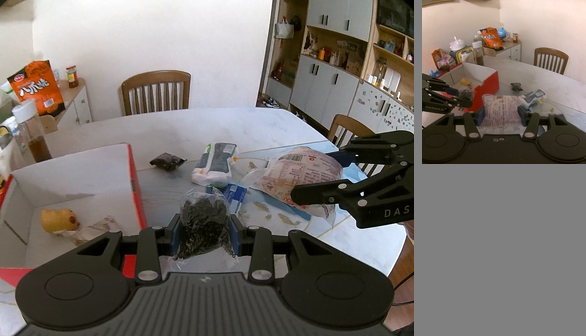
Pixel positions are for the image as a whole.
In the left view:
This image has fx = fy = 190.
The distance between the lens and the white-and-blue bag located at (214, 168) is 0.39m.
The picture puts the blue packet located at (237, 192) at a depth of 0.39m.
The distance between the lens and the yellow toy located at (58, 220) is 0.26m.
